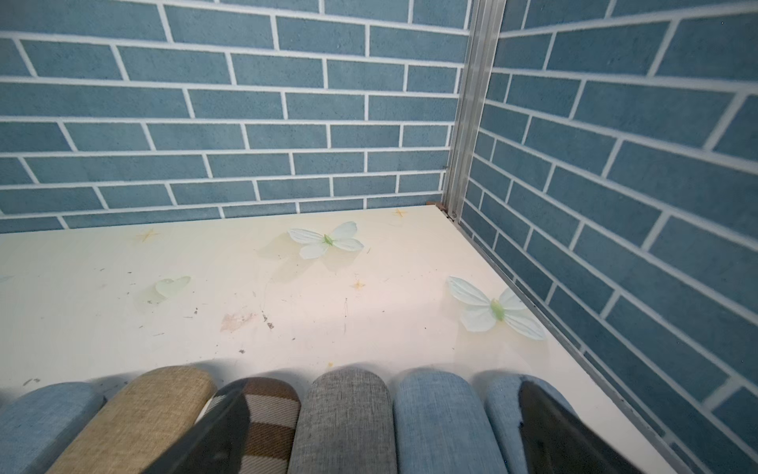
1. How far is the blue case at x=443, y=423 from where the fingertips are?
Distance is 0.105 m.
2. How far is the grey case at x=346, y=419 from where the fingertips are?
Distance is 0.096 m.
